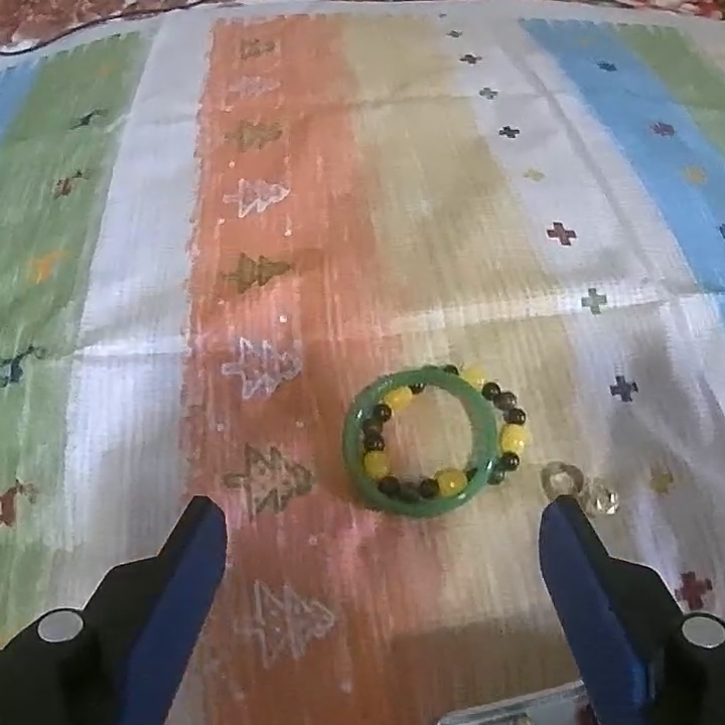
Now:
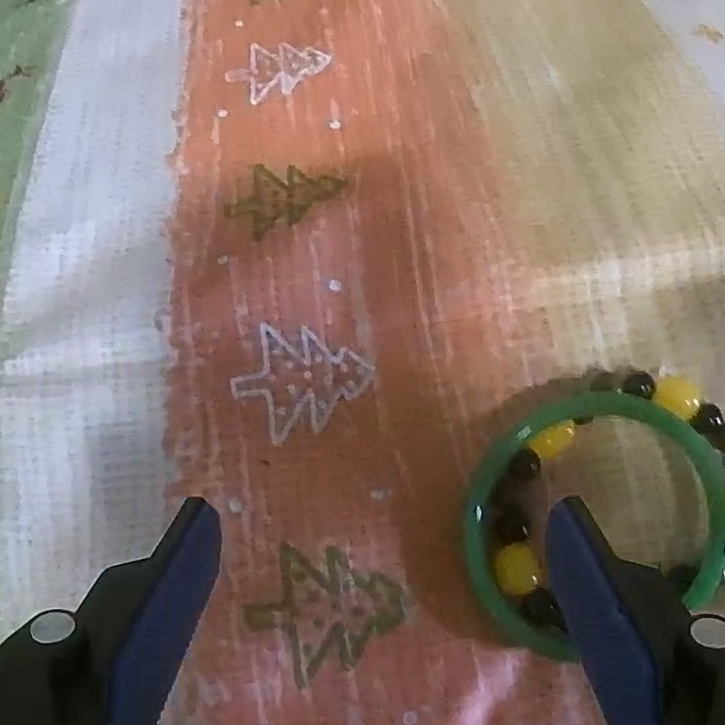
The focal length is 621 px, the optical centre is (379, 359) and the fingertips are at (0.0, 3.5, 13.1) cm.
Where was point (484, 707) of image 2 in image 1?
[356, 539]
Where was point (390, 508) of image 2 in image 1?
[307, 431]
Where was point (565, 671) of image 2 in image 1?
[406, 523]
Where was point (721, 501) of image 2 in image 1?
[496, 434]
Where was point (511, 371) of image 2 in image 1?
[378, 365]
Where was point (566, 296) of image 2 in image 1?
[412, 327]
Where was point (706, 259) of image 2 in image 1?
[499, 308]
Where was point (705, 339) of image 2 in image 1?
[495, 350]
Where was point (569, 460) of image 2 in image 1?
[409, 410]
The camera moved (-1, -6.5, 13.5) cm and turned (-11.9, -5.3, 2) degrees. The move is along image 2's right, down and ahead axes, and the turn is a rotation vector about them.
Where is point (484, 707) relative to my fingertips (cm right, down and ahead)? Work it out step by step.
Match in image 1: (356, 539)
Lens distortion: too large to triangulate
Depth by eye: about 13.3 cm
Right of the camera: about 2.6 cm
Down from the camera: about 8.5 cm
Offset = (right, down, depth) - fingertips = (2.6, 8.5, 13.3) - (0.0, 3.5, 13.1) = (2.6, 5.0, 0.2) cm
Between the fingers? no
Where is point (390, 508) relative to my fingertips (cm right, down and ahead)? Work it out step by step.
Match in image 1: (307, 431)
Lens distortion: small
Corrected for the turn = (307, 431) rotated by (11.9, 5.3, -2) degrees = (365, 303)
Parallax in y = 303 - 508 = -205 px
Pixels from centre = 303 - 359 = -56 px
Depth = (focal length * move down - pixels from centre * move ahead) / parallax = (621 * (-6.5) - (-56) * 13.5) / (-205) = (-4036.5 - (-756)) / (-205) = -3280.5 / (-205) = 16.0 cm
Right of the camera = (x - centre x) * depth / focal length = (390 - 379) * 16.0 / 621 = 0.3 cm
Down from the camera = (y - centre y) * depth / focal length = (508 - 359) * 16.0 / 621 = 3.8 cm
Offset = (right, down, depth) - fingertips = (0.3, 3.8, 16.0) - (0.0, 3.5, 13.1) = (0.3, 0.3, 2.9) cm
Between the fingers? no
